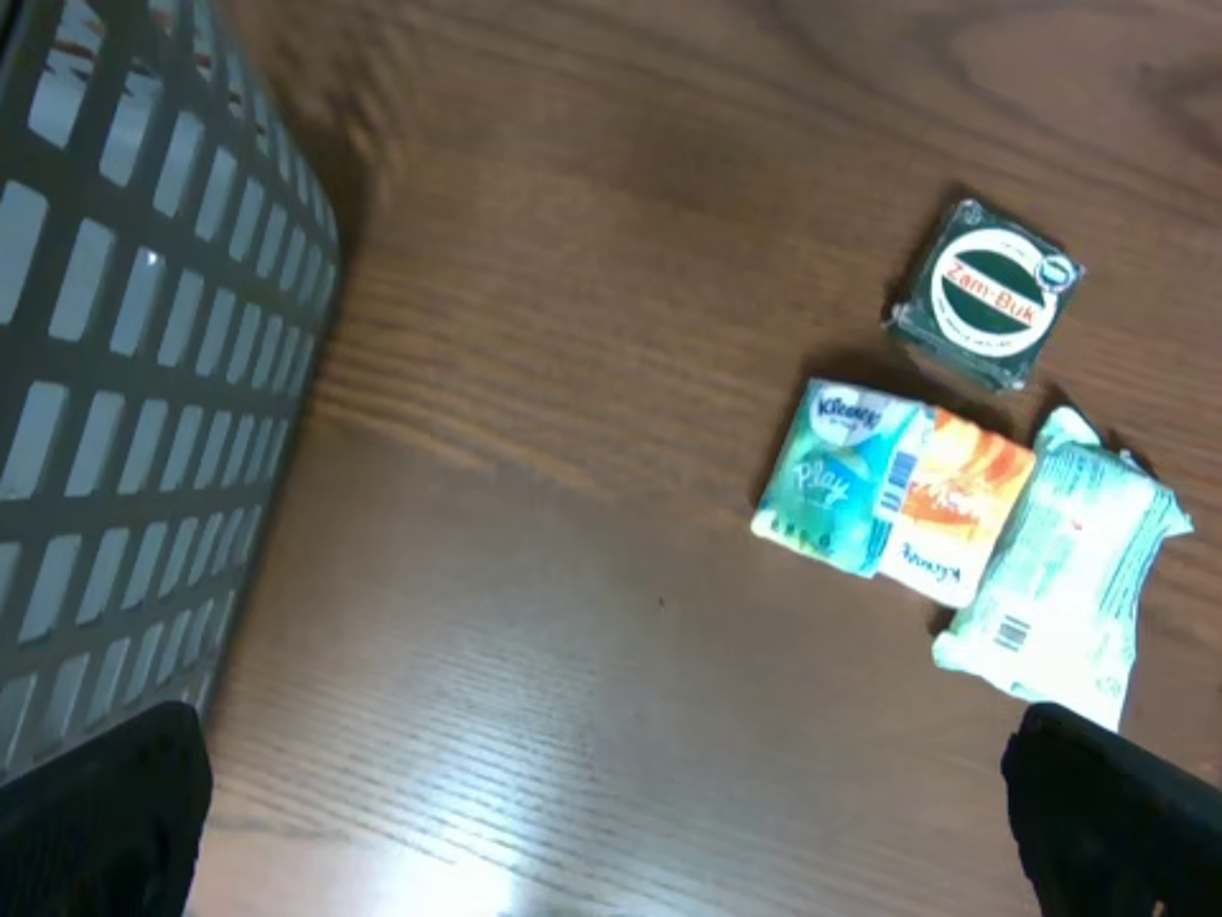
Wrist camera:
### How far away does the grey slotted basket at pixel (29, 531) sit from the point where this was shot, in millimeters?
191 millimeters.

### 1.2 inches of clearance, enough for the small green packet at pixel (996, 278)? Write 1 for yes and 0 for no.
0

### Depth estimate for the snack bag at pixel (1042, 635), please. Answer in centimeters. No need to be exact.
35 centimeters.

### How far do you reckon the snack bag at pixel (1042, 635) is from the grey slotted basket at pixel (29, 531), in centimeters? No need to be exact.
36 centimeters.

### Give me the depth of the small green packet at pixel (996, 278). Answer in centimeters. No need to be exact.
36 centimeters.

